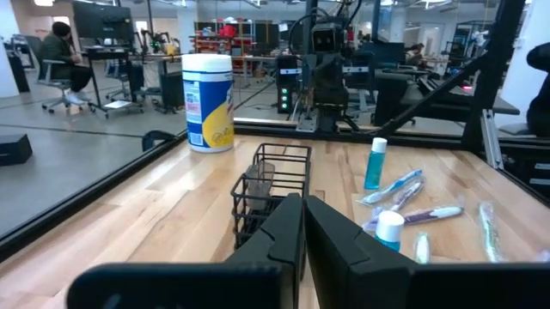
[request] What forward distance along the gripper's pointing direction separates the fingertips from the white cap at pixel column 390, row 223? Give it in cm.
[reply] 12.8cm
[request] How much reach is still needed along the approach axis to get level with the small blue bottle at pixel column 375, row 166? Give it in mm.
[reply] 371mm
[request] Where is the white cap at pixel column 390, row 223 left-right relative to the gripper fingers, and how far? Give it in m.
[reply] 0.096m to the right
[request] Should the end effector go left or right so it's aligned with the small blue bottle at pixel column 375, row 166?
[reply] right
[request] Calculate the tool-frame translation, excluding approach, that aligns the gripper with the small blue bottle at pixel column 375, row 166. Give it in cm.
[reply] 16.5cm to the right; 13.1cm down
